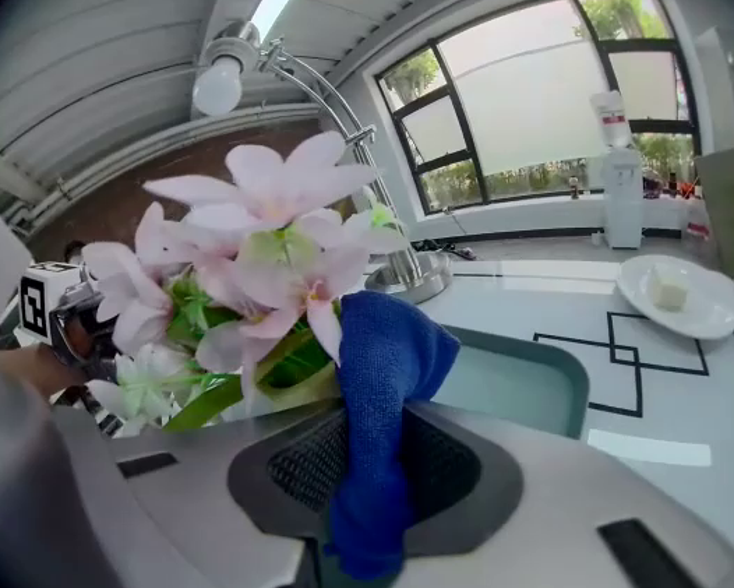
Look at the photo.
Measured from the camera, the spot at pixel (349, 162) is ten feet away.
Measured from the camera, the spot at pixel (433, 235) is nine feet away.
Measured from the camera, the spot at pixel (498, 222) is seven feet away.
Measured from the camera, the spot at pixel (491, 189) is seven feet away.
Measured from the camera, the spot at pixel (470, 187) is eight feet away.
Measured from the camera, the spot at pixel (469, 240) is eight feet away.
The straight-line distance between the spot at pixel (469, 240) and the spot at pixel (470, 187) is two feet.
